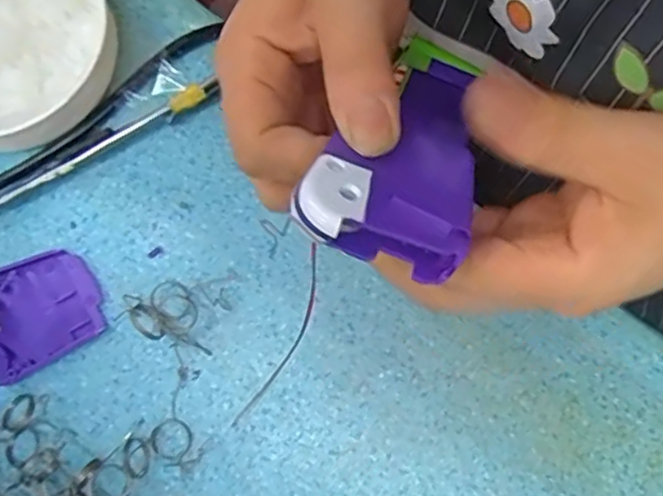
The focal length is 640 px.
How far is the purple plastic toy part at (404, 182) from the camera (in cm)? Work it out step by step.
Endpoints: (467, 61), (358, 259)
Actual size ~ 7.9 cm
Size in pixels = sqrt((467 - 358)**2 + (259 - 61)**2) = 226 px
Depth = focal length * actual size / size in pixels = 640 * 7.9 / 226 = 22.4 cm
